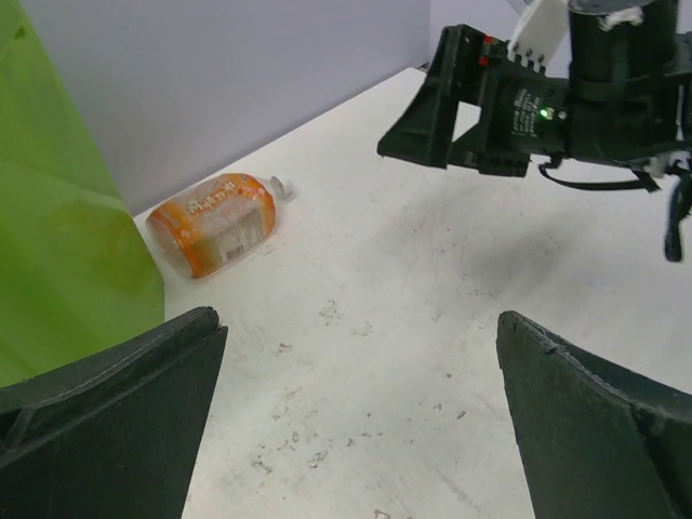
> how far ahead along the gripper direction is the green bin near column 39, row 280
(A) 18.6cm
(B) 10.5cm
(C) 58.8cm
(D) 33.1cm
(B) 10.5cm
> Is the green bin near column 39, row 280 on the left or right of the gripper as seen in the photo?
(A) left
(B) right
(A) left
